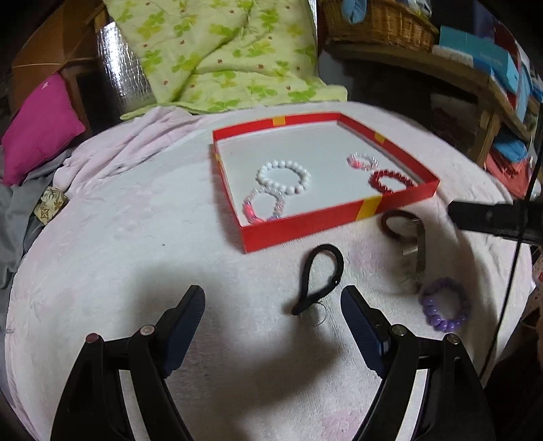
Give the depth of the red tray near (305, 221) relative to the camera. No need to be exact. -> 17 cm
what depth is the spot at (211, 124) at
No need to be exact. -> 48 cm
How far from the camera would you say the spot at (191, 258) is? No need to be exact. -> 19 cm
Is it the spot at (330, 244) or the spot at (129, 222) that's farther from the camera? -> the spot at (129, 222)
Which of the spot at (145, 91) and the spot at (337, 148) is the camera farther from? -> the spot at (145, 91)
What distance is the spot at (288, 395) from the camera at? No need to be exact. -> 11 cm
